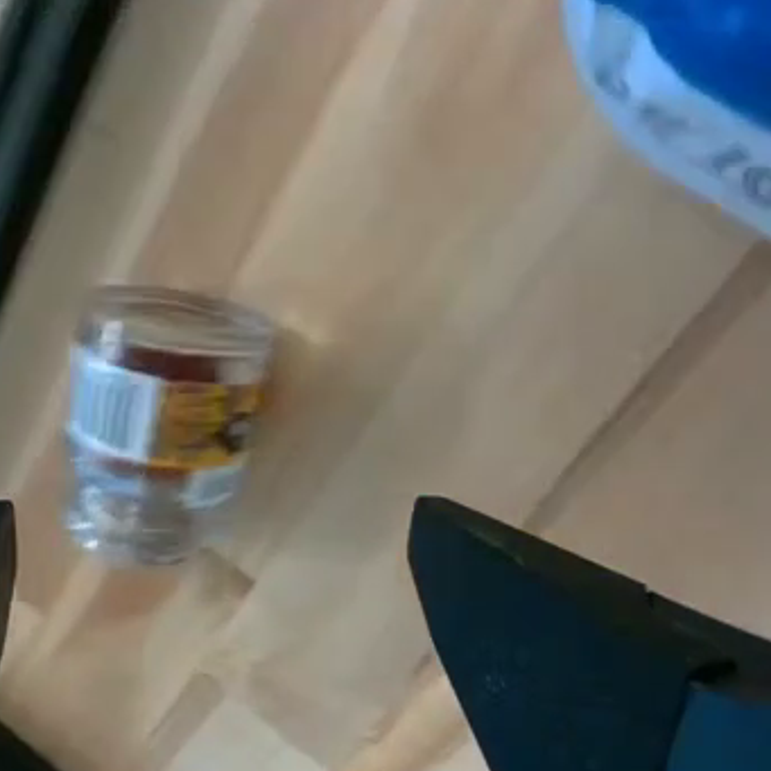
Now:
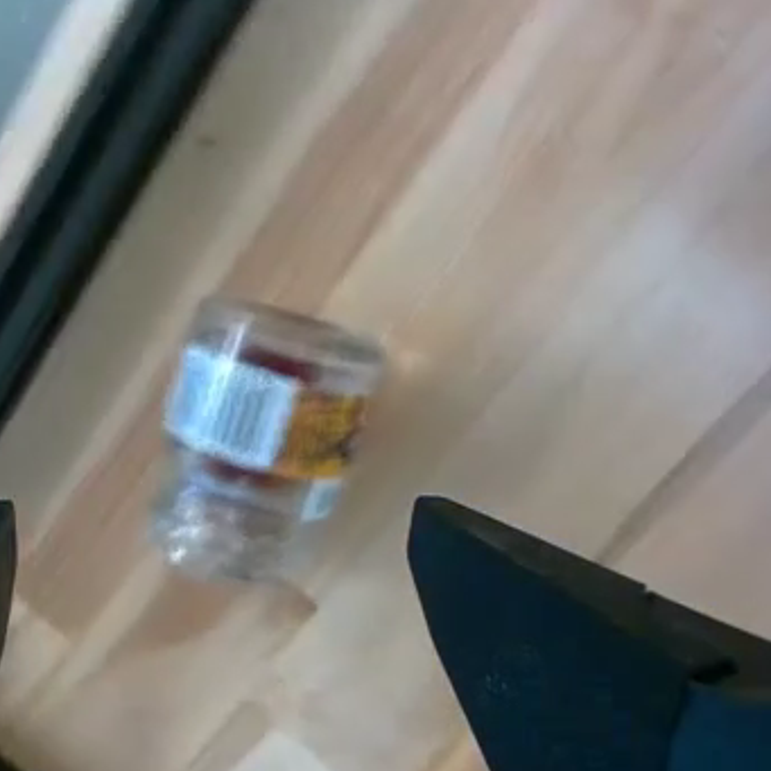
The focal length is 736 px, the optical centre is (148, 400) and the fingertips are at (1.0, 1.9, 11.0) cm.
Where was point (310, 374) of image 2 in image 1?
[198, 366]
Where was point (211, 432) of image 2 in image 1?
[95, 433]
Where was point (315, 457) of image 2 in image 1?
[191, 448]
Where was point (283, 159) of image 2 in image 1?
[176, 143]
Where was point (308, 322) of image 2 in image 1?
[206, 309]
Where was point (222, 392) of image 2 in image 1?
[100, 394]
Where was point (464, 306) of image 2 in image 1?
[358, 289]
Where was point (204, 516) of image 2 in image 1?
[106, 510]
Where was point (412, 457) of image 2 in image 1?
[330, 435]
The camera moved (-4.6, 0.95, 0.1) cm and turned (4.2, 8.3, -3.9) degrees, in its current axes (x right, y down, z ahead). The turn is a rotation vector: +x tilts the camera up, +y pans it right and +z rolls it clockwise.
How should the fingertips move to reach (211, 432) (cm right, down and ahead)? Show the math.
Same point in image 1: (95, 433)
Lens distortion: small
With the camera's turn undone = (95, 433) rotated by (-4.2, -8.3, 3.9) degrees = (-19, 481)
Parallax in x = -19 - 211 = -230 px
Pixels from centre = -19 - 148 = -167 px
Depth = (focal length · move right - pixels from centre · move ahead) / parallax = (736 · (-4.6) - (-167) · 0.1) / (-230) = (-3385.6 - (-16.7)) / (-230) = -3368.9 / (-230) = 14.6 cm
Right of the camera = (x - centre x) · depth / focal length = (211 - 148) · 14.6 / 736 = 1.2 cm
Down from the camera = (y - centre y) · depth / focal length = (432 - 400) · 14.6 / 736 = 0.6 cm
From the fingertips = (right, down, depth) - fingertips = (1.2, 0.6, 14.6) - (1.0, 1.9, 11.0) = (0.2, -1.3, 3.6) cm
Between the fingers? no
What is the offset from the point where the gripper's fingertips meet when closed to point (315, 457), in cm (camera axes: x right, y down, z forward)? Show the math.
Same point in image 1: (191, 448)
Lens distortion: small
With the camera's turn undone = (191, 448) rotated by (-4.2, -8.3, 3.9) degrees = (79, 502)
Parallax in x = 79 - 315 = -236 px
Pixels from centre = 79 - 148 = -69 px
Depth = (focal length · move right - pixels from centre · move ahead) / parallax = (736 · (-4.6) - (-69) · 0.1) / (-236) = (-3385.6 - (-6.9)) / (-236) = -3378.7 / (-236) = 14.3 cm
Right of the camera = (x - centre x) · depth / focal length = (315 - 148) · 14.3 / 736 = 3.2 cm
Down from the camera = (y - centre y) · depth / focal length = (457 - 400) · 14.3 / 736 = 1.1 cm
From the fingertips = (right, down, depth) - fingertips = (3.2, 1.1, 14.3) - (1.0, 1.9, 11.0) = (2.2, -0.8, 3.3) cm
Between the fingers? no
